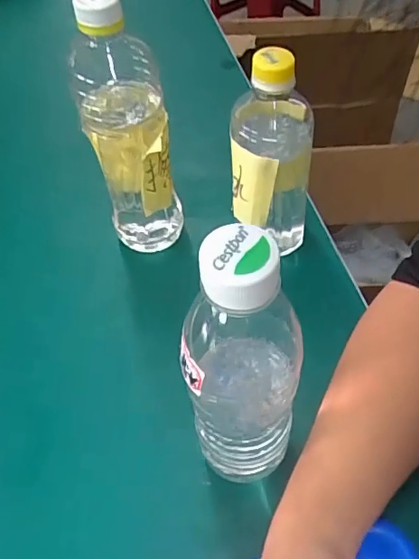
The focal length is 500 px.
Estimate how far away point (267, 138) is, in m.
0.394
